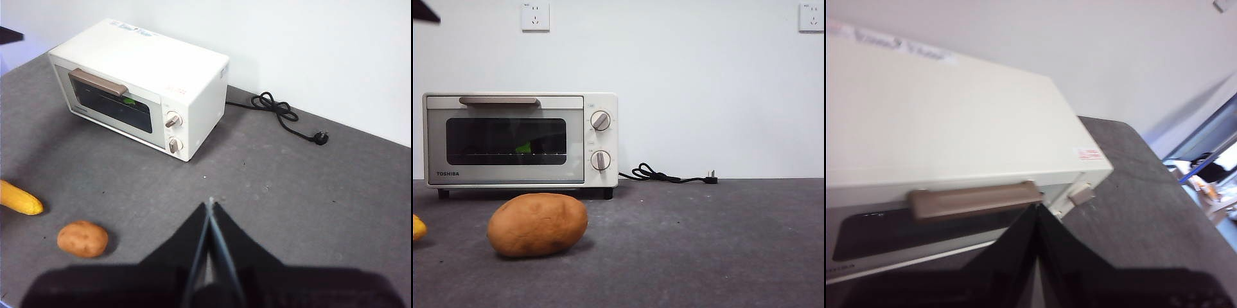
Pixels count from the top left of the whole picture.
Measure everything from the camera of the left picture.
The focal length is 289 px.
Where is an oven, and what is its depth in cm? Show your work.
Position in the image: (187, 71)
Edge pixels: (57, 46), (222, 116)
Span in pixels = √((222 - 57)² + (116 - 46)²) = 179 px
Real span ≈ 42.3 cm
Distance from the camera = focal length · real span / span in pixels = 289 · 42.3 / 179 = 68.3 cm
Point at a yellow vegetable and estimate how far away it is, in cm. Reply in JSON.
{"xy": [19, 198], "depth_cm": 58.2}
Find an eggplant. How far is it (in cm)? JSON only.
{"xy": [129, 102], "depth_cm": 63.9}
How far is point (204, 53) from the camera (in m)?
0.683
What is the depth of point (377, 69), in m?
0.720
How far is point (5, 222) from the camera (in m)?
0.585
